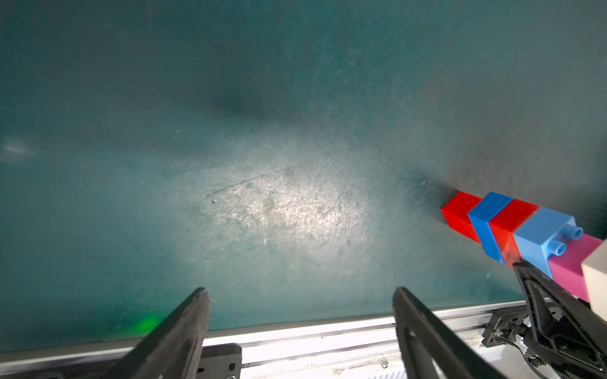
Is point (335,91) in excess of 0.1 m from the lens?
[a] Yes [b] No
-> a
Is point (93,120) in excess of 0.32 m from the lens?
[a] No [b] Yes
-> a
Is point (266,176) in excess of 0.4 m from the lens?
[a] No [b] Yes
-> a
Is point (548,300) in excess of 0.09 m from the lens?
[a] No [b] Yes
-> b
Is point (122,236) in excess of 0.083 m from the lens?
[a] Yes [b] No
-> a
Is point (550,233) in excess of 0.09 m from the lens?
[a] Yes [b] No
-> a
